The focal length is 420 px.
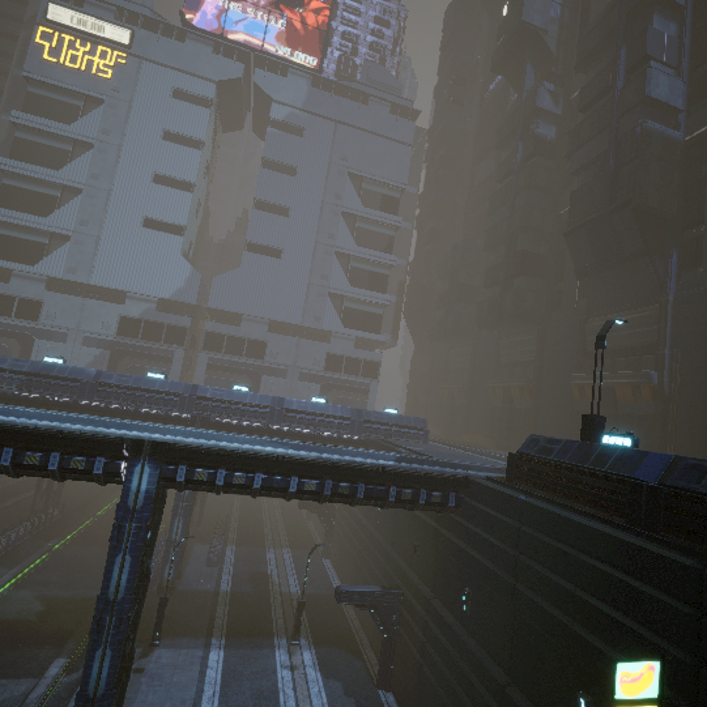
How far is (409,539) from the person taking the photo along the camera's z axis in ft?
75.1

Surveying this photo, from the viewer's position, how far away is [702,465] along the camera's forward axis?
9.62 meters

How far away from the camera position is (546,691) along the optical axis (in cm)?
1187

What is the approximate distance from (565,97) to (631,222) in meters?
21.6

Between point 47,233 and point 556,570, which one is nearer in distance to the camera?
point 556,570

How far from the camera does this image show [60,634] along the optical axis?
24539mm

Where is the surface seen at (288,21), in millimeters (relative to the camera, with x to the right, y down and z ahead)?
(-9218, -47283, 60583)

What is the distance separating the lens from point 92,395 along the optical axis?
90.9ft

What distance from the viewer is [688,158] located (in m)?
26.9

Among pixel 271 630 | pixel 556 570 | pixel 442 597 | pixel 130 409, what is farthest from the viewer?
pixel 130 409

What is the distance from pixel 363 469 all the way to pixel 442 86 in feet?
242

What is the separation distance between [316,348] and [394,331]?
12.9 m

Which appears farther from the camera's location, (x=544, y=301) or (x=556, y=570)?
(x=544, y=301)

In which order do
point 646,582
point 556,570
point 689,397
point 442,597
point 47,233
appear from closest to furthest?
point 646,582 → point 556,570 → point 442,597 → point 689,397 → point 47,233

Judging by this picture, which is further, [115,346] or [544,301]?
[115,346]

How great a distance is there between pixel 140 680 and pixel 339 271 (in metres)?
48.2

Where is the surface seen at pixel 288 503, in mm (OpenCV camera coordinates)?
(-8818, 20465, 57118)

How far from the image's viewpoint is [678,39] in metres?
28.6

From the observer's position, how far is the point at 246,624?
85.4 feet

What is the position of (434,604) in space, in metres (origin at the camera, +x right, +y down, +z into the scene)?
(3.69, 11.37, 18.68)

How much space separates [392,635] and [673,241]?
1150 inches

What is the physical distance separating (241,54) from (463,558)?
6848cm

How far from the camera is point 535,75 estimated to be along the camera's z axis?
43.9 metres
